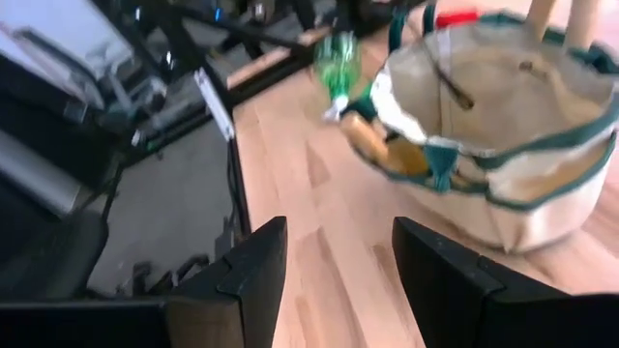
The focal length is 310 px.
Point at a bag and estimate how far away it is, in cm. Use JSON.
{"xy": [501, 165], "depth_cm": 20.9}
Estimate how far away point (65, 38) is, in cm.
275.7
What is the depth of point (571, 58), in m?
0.23
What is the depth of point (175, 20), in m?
0.59
